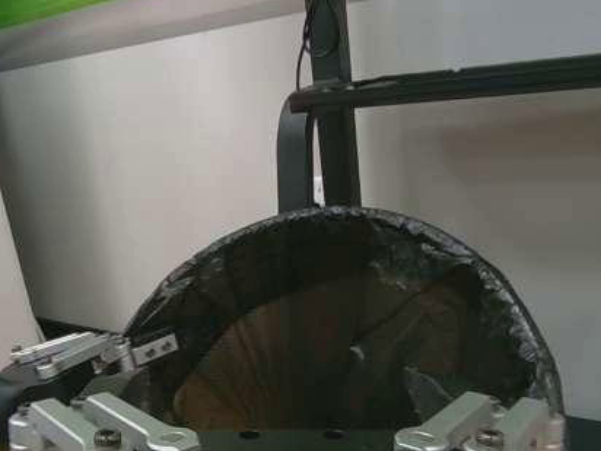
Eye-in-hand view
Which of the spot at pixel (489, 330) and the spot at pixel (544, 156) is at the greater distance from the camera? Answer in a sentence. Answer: Depth comparison of the spot at pixel (489, 330) and the spot at pixel (544, 156): the farther is the spot at pixel (544, 156).
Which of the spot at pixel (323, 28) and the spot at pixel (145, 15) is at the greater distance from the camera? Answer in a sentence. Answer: Depth comparison of the spot at pixel (323, 28) and the spot at pixel (145, 15): the farther is the spot at pixel (145, 15).
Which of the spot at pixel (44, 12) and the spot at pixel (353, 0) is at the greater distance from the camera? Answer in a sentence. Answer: Depth comparison of the spot at pixel (44, 12) and the spot at pixel (353, 0): the farther is the spot at pixel (44, 12).
